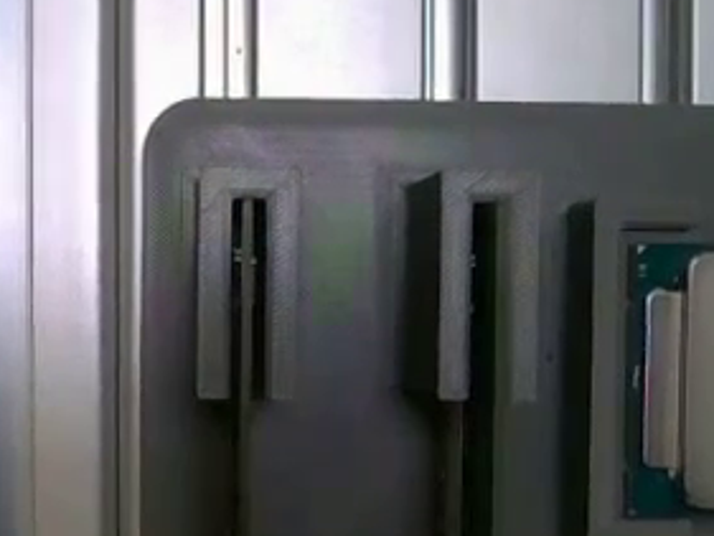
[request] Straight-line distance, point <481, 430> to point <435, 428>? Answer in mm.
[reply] 19 millimeters
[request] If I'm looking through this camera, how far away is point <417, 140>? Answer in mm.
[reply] 178 millimeters
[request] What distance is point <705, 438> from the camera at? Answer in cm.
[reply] 17.0 centimeters
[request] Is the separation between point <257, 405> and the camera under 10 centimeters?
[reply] No
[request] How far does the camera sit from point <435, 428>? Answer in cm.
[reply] 17.5 centimeters
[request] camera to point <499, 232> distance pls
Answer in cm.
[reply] 15.6 centimeters
